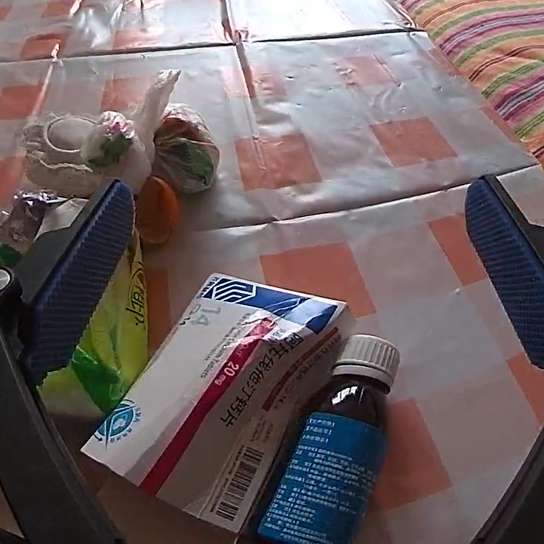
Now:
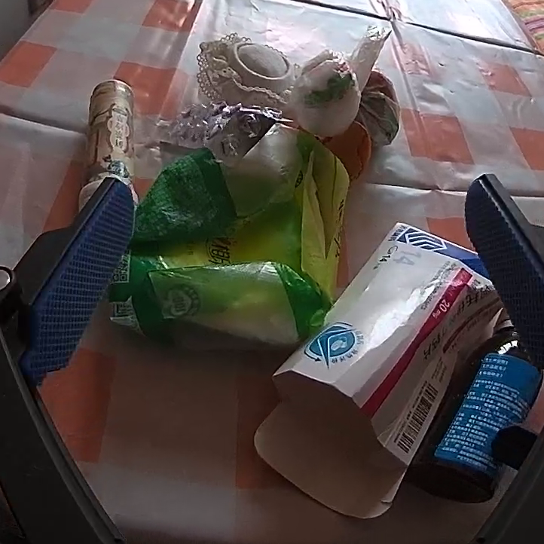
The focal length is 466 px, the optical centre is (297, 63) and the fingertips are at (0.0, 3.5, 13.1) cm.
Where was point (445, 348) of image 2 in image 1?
[267, 405]
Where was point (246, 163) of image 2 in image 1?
[37, 247]
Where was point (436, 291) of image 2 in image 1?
[221, 354]
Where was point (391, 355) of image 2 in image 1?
[163, 432]
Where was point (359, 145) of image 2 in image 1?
[157, 201]
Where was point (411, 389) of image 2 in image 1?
[221, 457]
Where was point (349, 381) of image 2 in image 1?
[120, 462]
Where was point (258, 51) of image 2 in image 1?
[64, 126]
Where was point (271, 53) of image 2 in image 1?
[77, 124]
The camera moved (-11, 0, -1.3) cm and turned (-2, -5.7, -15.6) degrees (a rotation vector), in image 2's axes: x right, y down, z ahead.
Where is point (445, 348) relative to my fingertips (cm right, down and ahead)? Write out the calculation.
Same point in image 1: (267, 405)
Lens distortion: too large to triangulate
Depth ~ 17.5 cm
Right of the camera ~ 6.7 cm
Down from the camera ~ 12.9 cm
Offset = (right, down, depth) - fingertips = (6.7, 12.9, 17.5) - (0.0, 3.5, 13.1) = (6.7, 9.4, 4.4) cm
Between the fingers? no
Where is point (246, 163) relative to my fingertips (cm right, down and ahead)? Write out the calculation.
Same point in image 1: (37, 247)
Lens distortion: too large to triangulate
Depth ~ 23.5 cm
Right of the camera ~ -2.6 cm
Down from the camera ~ 5.2 cm
Offset = (right, down, depth) - fingertips = (-2.6, 5.2, 23.5) - (0.0, 3.5, 13.1) = (-2.6, 1.7, 10.4) cm
Between the fingers? no
